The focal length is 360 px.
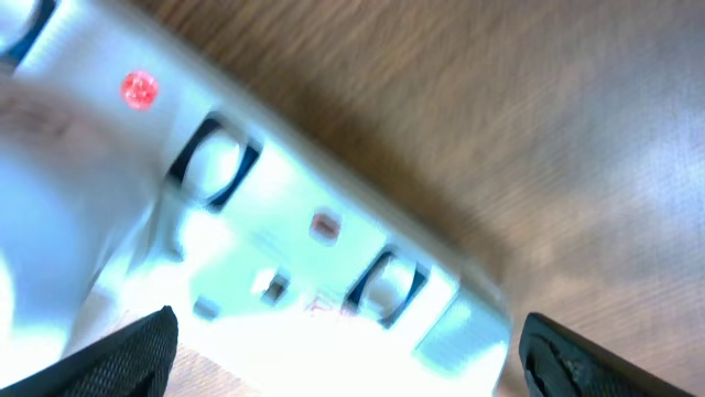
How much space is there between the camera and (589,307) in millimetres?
115

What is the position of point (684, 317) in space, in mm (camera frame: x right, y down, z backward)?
(106, 38, -112)

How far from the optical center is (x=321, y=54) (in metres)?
0.10

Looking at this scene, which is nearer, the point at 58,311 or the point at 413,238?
the point at 58,311

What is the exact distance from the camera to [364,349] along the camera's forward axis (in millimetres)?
103

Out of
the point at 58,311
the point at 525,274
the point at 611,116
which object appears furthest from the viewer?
the point at 525,274

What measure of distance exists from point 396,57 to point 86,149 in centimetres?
7.4

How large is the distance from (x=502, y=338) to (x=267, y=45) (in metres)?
0.11

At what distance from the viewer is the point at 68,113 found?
76 mm

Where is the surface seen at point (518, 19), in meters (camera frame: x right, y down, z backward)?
(0.041, -0.043, -0.086)

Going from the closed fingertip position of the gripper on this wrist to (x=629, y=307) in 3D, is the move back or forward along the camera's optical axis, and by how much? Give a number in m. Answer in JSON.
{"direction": "forward", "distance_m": 0.018}

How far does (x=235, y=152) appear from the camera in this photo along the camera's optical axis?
88 millimetres

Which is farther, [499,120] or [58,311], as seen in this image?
[499,120]

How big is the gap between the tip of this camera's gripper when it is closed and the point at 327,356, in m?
0.02

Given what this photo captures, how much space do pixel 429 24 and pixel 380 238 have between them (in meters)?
0.06

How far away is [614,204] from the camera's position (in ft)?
0.33

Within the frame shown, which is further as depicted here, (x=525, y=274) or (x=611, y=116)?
(x=525, y=274)

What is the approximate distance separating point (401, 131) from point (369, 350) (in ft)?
0.21

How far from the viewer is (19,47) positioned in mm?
77

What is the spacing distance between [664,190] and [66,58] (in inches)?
6.02

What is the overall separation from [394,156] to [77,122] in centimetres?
7.6

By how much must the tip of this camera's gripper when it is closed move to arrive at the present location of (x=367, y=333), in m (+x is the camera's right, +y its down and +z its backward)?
(0.005, 0.004, -0.006)

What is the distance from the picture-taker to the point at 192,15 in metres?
0.10

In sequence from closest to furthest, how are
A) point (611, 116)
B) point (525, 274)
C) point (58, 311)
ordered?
point (58, 311)
point (611, 116)
point (525, 274)

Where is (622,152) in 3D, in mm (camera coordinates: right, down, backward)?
(73, -12, -95)

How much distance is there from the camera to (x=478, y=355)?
0.10 metres

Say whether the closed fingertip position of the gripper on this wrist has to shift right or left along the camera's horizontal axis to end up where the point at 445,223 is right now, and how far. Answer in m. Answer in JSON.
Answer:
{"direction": "right", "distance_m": 0.030}
